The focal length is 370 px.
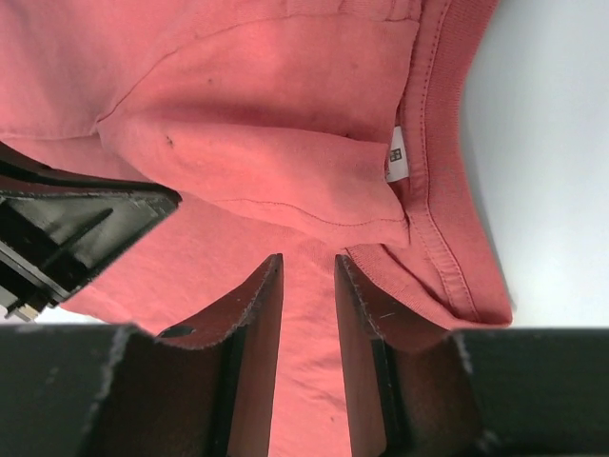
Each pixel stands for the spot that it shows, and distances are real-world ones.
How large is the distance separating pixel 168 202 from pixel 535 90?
210mm

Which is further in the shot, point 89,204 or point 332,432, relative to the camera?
point 332,432

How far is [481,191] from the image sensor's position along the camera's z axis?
0.161 meters

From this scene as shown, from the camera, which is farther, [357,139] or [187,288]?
[187,288]

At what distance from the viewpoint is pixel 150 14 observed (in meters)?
0.213

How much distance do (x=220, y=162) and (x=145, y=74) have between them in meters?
0.089

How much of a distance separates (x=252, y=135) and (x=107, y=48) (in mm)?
157

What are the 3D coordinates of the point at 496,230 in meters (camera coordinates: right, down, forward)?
(0.087, 0.000, 0.166)

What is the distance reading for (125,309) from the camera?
425mm

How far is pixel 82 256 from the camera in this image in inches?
8.79

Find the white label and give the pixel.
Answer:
[399,152]

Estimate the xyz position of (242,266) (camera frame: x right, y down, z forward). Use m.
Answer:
(-0.053, 0.028, 0.276)

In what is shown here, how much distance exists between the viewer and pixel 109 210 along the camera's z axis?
224 mm

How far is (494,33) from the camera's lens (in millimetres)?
133

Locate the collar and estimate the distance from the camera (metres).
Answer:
(437,191), 0.163 metres

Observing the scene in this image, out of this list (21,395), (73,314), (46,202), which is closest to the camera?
(21,395)

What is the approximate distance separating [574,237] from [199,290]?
0.281 meters

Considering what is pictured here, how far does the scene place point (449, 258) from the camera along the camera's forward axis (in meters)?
0.176

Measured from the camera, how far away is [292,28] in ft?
0.529
